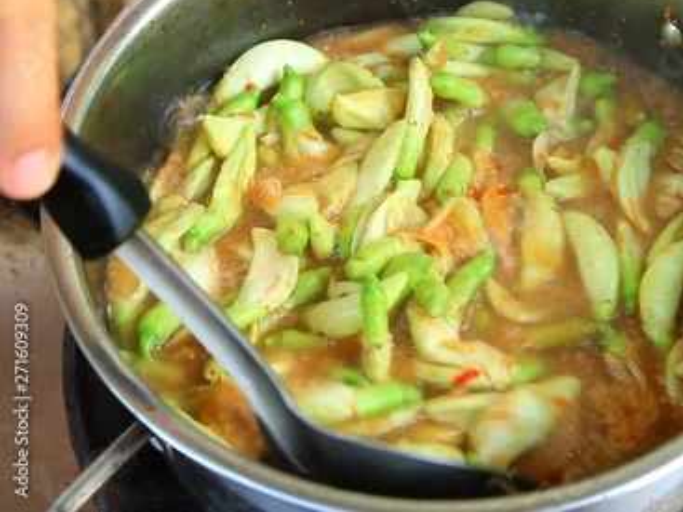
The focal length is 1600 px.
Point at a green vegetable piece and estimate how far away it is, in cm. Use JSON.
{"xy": [371, 181], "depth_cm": 55.0}
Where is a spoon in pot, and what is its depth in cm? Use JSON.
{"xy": [287, 432], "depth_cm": 46.5}
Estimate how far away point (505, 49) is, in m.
0.598
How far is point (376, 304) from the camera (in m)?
0.502
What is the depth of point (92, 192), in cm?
39.7
